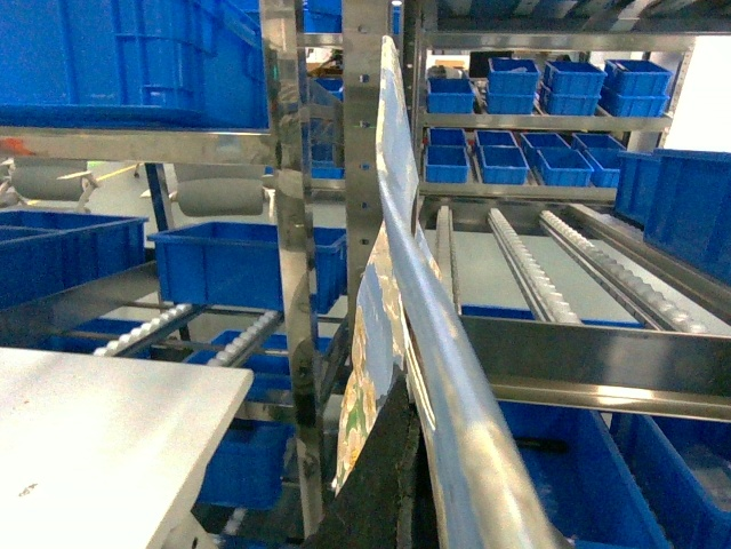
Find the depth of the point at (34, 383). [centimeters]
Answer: Approx. 65.5 cm
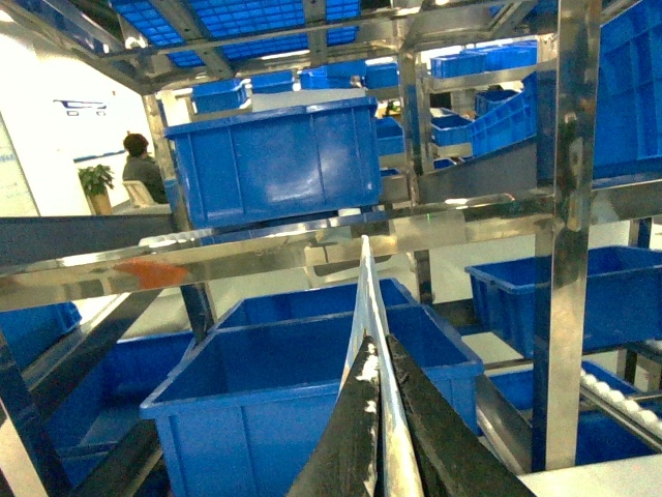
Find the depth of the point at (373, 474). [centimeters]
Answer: Approx. 6.0 cm
